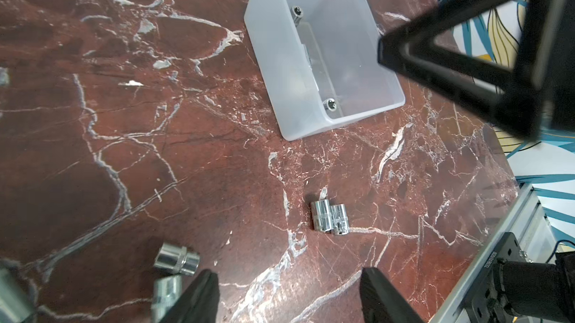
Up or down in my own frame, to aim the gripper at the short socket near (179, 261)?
down
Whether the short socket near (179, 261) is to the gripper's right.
no
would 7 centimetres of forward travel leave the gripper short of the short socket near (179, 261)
no
